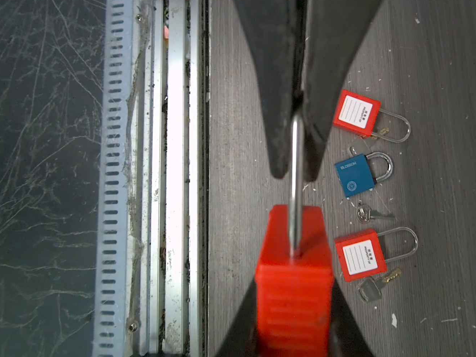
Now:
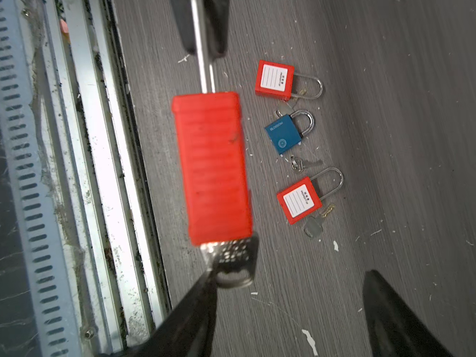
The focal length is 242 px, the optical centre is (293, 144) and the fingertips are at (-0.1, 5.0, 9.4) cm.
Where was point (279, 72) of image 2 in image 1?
[362, 106]
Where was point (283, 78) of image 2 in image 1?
[366, 113]
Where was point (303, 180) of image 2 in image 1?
[369, 234]
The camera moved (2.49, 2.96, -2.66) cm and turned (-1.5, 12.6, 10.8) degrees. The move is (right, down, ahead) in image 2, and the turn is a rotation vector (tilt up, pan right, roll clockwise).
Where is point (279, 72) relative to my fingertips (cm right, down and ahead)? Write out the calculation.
Match in image 1: (362, 106)
Lens distortion: small, but non-square pixels can throw off triangulation
Estimated depth ≈ 30.1 cm
Right of the camera ≈ -1.7 cm
Down from the camera ≈ -8.4 cm
Offset = (right, down, depth) - fingertips = (-1.7, -8.4, 30.1) - (-0.1, 5.0, 9.4) = (-1.6, -13.4, 20.7) cm
Would closing now pinch that exact spot? no
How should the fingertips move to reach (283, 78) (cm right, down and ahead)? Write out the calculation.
Match in image 1: (366, 113)
Lens distortion: small, but non-square pixels can throw off triangulation
Estimated depth ≈ 30.1 cm
Right of the camera ≈ -1.1 cm
Down from the camera ≈ -7.7 cm
Offset = (right, down, depth) - fingertips = (-1.1, -7.7, 30.1) - (-0.1, 5.0, 9.4) = (-1.0, -12.7, 20.7) cm
Would closing now pinch that exact spot? no
